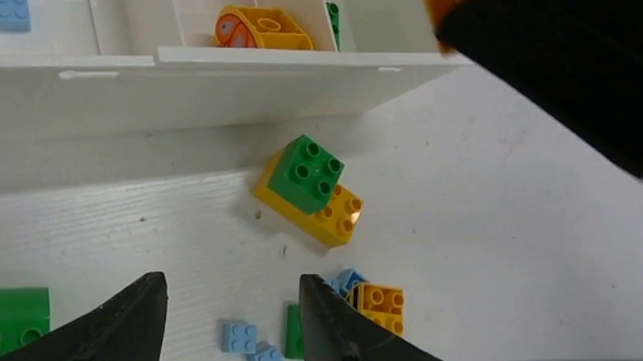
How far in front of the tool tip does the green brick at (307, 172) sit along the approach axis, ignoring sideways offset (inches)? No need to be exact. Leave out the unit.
4
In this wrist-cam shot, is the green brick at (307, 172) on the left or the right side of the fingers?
right
